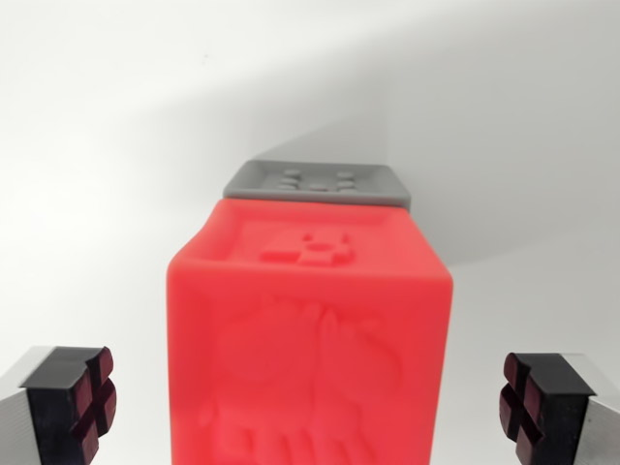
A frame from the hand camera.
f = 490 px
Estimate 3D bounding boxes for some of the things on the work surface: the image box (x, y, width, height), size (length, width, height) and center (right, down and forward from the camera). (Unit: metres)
gray block: [224, 160, 187, 49], [0.054, 0.005, 0.052], [0.002, -0.018, 0.168] m

